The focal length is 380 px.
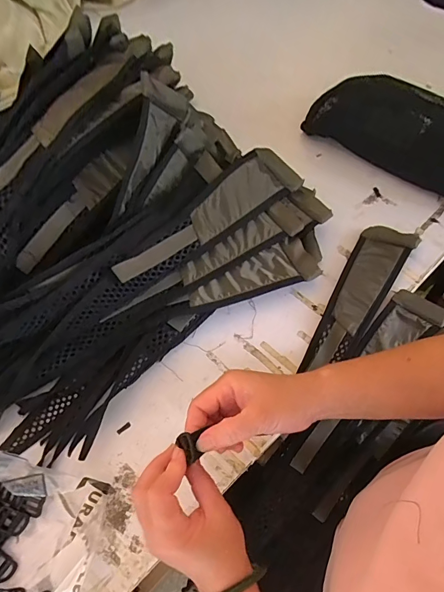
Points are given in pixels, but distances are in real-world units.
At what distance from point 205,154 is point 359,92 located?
0.902 feet

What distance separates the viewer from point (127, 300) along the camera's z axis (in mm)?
506

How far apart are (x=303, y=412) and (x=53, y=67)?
529mm

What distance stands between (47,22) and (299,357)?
75.6cm

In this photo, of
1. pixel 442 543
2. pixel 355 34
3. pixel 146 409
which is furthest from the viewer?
pixel 355 34

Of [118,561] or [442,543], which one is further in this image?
[118,561]

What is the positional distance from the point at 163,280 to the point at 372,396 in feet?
0.999

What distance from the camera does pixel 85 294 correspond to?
0.483 meters

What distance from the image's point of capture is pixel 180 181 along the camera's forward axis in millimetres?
568

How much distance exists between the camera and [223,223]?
544 millimetres

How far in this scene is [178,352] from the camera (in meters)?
0.522

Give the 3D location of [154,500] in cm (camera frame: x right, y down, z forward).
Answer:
(-5.0, 15.8, 26.5)

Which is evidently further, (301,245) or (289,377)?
(301,245)

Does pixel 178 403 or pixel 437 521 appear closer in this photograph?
pixel 437 521

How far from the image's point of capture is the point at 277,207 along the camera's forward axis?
56.7cm

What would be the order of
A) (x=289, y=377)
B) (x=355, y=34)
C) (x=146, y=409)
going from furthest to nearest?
(x=355, y=34), (x=146, y=409), (x=289, y=377)

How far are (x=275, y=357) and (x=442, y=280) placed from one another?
1.396ft

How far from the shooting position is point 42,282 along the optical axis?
477 millimetres

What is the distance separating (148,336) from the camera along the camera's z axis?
505 millimetres

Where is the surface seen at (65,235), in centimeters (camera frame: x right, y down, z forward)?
(-19.5, -6.2, 54.9)

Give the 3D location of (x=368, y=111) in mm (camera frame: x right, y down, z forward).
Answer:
(232, -264, 631)

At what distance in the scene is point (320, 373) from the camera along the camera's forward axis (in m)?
0.337

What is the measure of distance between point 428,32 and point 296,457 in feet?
2.896
